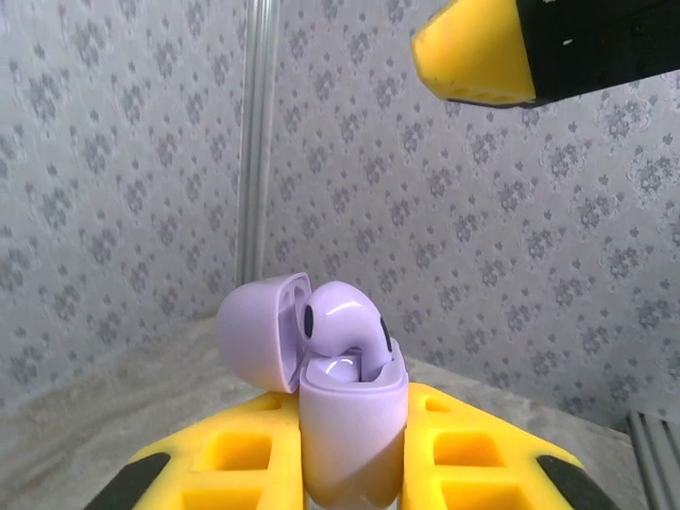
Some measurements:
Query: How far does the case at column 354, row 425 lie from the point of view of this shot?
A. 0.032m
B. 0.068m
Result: B
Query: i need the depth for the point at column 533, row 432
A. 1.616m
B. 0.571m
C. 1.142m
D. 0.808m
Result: B
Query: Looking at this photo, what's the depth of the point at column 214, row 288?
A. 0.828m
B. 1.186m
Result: A
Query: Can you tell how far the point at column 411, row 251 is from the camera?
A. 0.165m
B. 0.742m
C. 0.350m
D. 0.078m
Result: B
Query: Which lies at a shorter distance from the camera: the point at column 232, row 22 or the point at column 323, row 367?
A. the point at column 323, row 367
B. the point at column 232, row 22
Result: A
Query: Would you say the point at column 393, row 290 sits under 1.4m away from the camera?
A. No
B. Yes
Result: B
